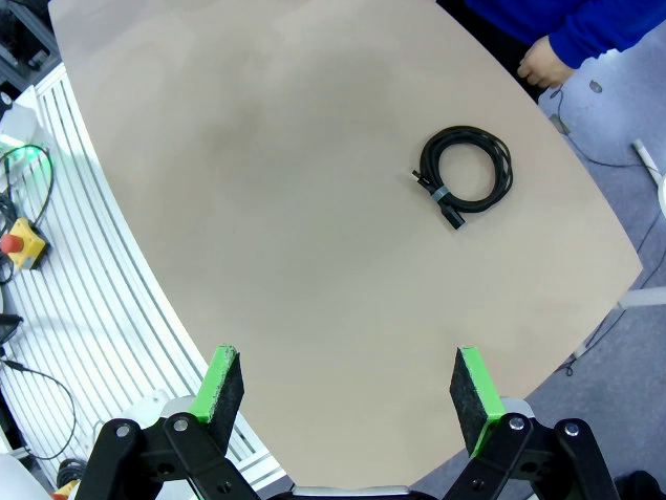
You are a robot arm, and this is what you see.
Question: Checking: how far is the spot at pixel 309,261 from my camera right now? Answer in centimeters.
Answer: 46.6 centimeters.

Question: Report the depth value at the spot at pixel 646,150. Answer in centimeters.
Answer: About 138.2 centimeters from the camera.

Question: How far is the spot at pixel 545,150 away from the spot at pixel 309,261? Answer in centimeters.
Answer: About 37.9 centimeters apart.

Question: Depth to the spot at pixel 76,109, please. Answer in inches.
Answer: It's roughly 26.7 inches from the lens.

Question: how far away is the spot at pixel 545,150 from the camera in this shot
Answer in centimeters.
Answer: Maybe 48.6 centimeters.

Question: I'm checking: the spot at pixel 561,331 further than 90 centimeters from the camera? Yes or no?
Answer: No

